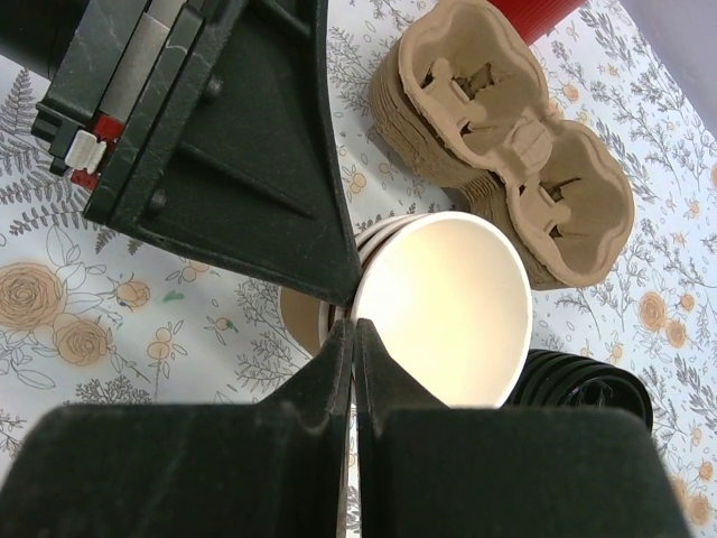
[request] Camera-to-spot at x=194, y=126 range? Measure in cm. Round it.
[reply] 11
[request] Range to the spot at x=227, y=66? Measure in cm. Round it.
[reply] 11
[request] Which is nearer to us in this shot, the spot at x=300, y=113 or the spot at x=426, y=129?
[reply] spot at x=300, y=113
